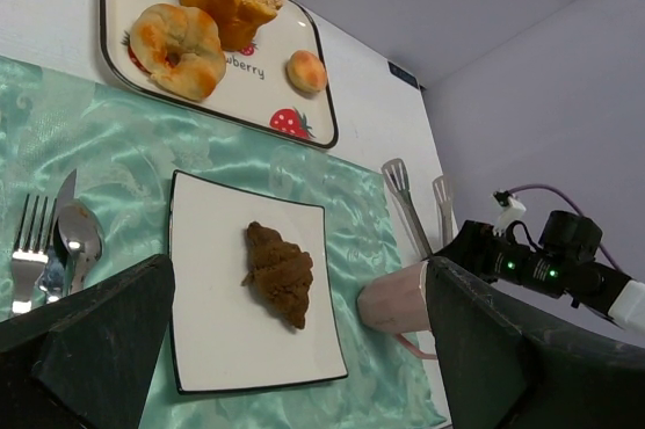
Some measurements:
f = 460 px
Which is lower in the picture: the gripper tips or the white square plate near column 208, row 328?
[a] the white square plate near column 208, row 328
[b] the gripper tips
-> a
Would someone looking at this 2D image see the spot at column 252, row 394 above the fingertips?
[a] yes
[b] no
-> b
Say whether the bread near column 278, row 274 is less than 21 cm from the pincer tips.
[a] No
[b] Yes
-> a
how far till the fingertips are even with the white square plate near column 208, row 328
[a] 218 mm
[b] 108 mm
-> b
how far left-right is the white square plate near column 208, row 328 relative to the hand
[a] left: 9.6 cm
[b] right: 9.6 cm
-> a
